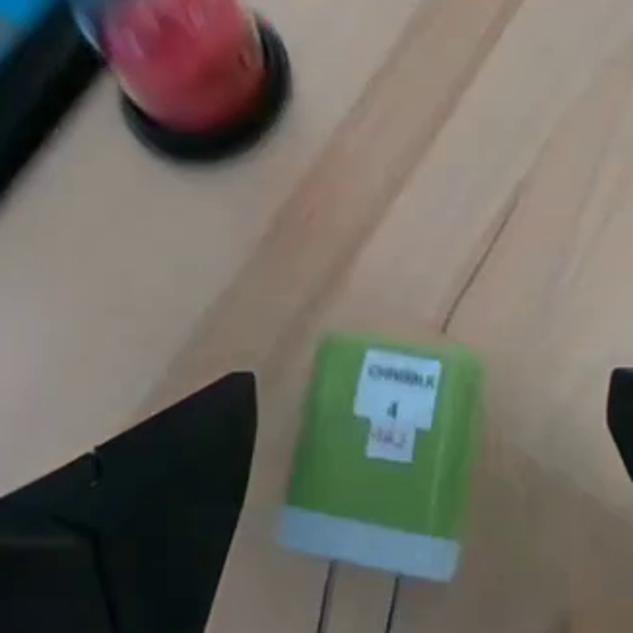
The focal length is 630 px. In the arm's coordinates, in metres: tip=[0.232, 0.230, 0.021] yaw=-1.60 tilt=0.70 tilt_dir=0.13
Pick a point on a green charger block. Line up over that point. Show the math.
Green charger block: pixel (373, 511)
Going straight down, the gripper lands at: (443, 401)
Offset right in the picture ≈ -0.012 m
Offset up in the picture ≈ -0.018 m
Picture right, in the arm's axes = (cos(yaw), sin(yaw)) = (cos(-1.60), sin(-1.60)) = (-0.029, -1.000)
Picture up, in the arm's axes = (-sin(yaw), cos(yaw)) = (1.000, -0.029)
Move = offset right · picture right + offset up · picture up = -0.012 · (-0.029, -1.000) + (-0.018) · (1.000, -0.029) = (-0.018, 0.013) m
New position = tip + move = (0.232, 0.230) + (-0.018, 0.013) = (0.214, 0.243) m
Distance to move = √((-0.018)² + 0.013²) = 0.022 m
Lined up before the move (within 0.02 m)? 0.022 ≥ 0.02, so no
